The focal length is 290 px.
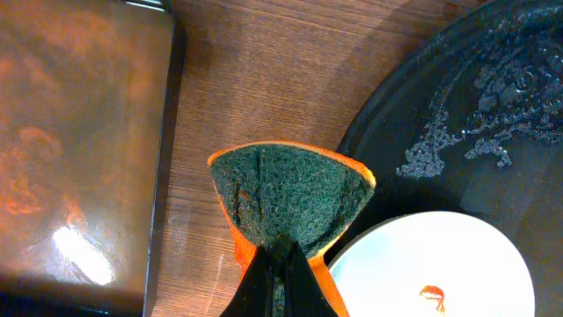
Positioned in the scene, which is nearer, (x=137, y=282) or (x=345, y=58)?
(x=345, y=58)

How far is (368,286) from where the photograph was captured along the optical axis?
22.9 cm

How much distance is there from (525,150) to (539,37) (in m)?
0.08

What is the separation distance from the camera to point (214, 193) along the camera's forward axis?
0.753ft

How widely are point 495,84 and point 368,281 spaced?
0.579 ft

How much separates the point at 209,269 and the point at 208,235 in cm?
3.1

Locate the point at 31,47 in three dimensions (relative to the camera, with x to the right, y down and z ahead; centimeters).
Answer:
(-18.0, -7.9, 20.3)

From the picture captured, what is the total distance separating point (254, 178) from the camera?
93 mm

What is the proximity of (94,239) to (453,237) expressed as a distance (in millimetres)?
287

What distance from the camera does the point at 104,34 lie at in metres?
0.20

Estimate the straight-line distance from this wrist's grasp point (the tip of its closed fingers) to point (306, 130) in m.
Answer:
0.14

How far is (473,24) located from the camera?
0.612 ft

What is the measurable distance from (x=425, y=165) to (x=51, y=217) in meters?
0.30

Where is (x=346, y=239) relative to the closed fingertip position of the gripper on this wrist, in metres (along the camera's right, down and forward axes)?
(0.053, 0.032, 0.138)

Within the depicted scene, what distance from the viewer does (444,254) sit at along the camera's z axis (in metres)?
0.22

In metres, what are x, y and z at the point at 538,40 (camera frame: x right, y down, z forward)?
(0.180, -0.083, 0.198)

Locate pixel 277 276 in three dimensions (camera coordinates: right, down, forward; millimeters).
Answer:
(-1, 31, 75)

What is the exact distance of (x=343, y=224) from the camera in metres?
0.10

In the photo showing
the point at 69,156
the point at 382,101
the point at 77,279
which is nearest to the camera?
the point at 382,101

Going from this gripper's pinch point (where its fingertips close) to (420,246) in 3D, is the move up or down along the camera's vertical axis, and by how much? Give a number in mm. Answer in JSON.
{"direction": "down", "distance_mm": 35}

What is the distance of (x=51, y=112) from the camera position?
0.21 metres

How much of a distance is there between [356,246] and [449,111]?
0.12 m

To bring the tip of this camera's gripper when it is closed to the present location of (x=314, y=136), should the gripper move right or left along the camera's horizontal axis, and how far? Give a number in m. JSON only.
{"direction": "right", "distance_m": 0.026}

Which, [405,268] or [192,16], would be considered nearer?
[192,16]

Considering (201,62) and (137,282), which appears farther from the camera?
(137,282)

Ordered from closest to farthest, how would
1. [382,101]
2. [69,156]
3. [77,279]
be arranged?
[382,101] → [69,156] → [77,279]

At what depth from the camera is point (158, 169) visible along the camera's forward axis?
0.20 m
